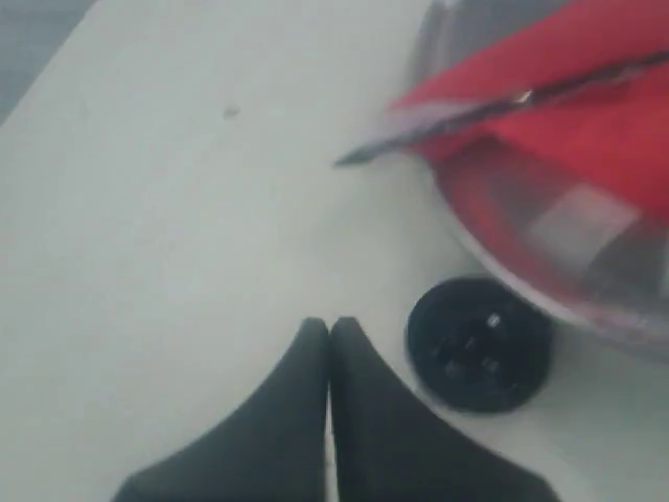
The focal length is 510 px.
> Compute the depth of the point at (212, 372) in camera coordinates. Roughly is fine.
325 millimetres
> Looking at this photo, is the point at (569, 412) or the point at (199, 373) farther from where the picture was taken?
the point at (199, 373)
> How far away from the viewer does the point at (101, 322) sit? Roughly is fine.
379 millimetres
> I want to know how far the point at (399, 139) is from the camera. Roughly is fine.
268 millimetres
